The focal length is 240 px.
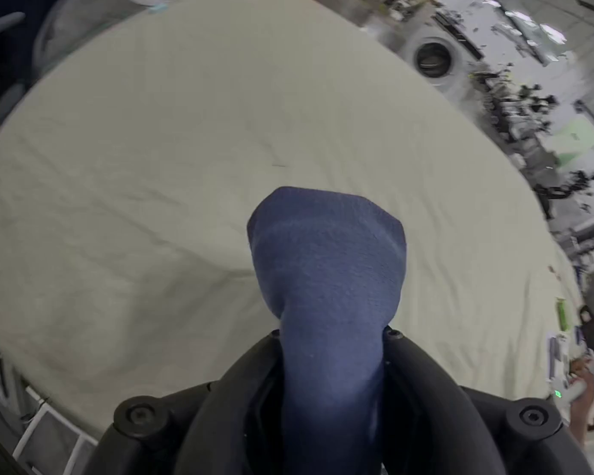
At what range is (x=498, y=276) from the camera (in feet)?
1.474

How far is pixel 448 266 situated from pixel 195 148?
43.2 centimetres

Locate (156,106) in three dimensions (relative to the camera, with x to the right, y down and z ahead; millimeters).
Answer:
(-181, -152, 242)

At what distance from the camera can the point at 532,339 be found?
450mm

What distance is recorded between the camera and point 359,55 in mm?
528

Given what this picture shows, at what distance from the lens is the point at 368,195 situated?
341mm

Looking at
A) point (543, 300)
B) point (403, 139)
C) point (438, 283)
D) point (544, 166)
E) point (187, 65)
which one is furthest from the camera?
point (544, 166)

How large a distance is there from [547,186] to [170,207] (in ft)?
20.292

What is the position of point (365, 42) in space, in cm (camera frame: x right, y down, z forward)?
(19.5, -63.3, 59.3)

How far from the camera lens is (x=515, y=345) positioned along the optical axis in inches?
15.93

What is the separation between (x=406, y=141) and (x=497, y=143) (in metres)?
4.503

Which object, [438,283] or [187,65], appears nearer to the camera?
[187,65]

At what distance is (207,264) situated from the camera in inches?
9.04

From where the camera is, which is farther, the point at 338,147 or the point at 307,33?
the point at 307,33

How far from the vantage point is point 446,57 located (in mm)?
1357

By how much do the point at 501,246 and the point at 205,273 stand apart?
700 millimetres

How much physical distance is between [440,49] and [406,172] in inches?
75.17

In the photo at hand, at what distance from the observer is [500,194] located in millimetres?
624

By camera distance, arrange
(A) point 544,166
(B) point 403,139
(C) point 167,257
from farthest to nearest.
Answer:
1. (A) point 544,166
2. (B) point 403,139
3. (C) point 167,257

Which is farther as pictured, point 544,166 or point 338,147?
point 544,166

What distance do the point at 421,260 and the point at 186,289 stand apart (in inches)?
12.95

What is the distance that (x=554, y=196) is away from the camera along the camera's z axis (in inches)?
98.66

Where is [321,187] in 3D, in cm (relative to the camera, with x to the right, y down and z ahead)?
(3.1, -6.4, 30.8)
